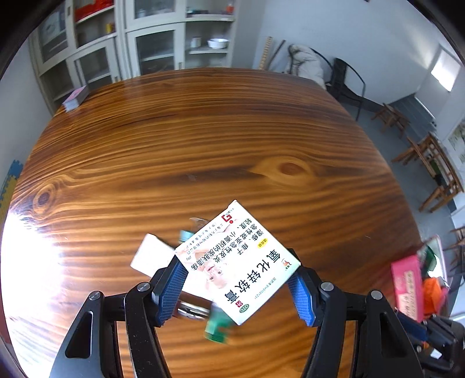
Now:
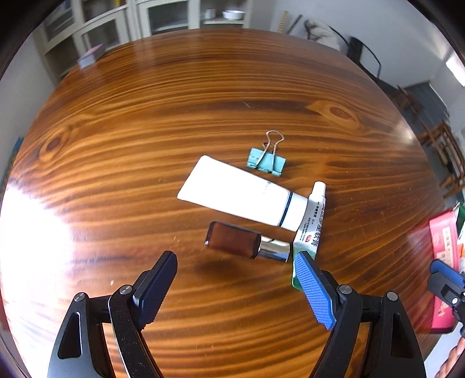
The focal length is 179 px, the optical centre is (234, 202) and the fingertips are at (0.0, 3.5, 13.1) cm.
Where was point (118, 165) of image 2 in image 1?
[92, 234]
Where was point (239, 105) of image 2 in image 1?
[184, 180]
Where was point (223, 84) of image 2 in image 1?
[176, 152]
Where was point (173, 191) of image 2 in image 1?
[128, 261]
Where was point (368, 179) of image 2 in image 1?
[308, 241]
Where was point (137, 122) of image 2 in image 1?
[105, 195]
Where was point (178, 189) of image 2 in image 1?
[131, 260]
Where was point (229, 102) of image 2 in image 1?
[176, 176]
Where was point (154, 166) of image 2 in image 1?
[116, 240]
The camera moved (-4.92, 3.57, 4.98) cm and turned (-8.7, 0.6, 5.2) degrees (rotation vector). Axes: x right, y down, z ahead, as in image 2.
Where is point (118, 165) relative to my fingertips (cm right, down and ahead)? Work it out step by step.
Same point in image 1: (92, 234)
Lens distortion: too large to triangulate
Estimated depth ≈ 14.1 cm
Right of the camera ≈ -11.1 cm
Down from the camera ≈ -3.5 cm
Offset = (right, down, depth) - fingertips = (-11.1, -3.5, 14.1) - (0.0, 3.5, 13.1) = (-11.1, -7.0, 1.0) cm
Is that point where the fingertips would close? no
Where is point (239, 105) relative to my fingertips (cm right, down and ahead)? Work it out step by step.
Same point in image 1: (184, 180)
Lens distortion: too large to triangulate
Estimated depth ≈ 18.0 cm
Right of the camera ≈ 0.5 cm
Down from the camera ≈ -10.8 cm
Offset = (right, down, depth) - fingertips = (0.5, -10.8, 18.0) - (0.0, 3.5, 13.1) = (0.5, -14.3, 4.9) cm
Is that point where the fingertips would close? no
